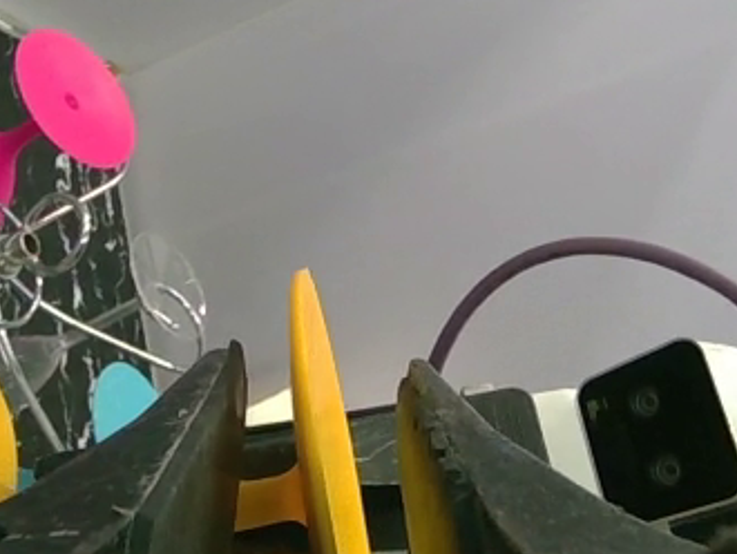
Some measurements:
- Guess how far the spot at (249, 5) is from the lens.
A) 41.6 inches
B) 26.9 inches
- A
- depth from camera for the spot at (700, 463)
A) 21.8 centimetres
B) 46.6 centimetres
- A
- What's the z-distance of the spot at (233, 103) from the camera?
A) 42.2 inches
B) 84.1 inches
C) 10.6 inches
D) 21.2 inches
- A
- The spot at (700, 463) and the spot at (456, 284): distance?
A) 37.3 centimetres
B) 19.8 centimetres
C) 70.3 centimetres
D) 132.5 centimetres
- C
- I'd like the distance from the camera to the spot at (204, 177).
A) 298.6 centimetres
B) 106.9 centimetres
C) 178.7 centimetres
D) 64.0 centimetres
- B
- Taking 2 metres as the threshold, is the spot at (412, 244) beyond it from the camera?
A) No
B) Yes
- A
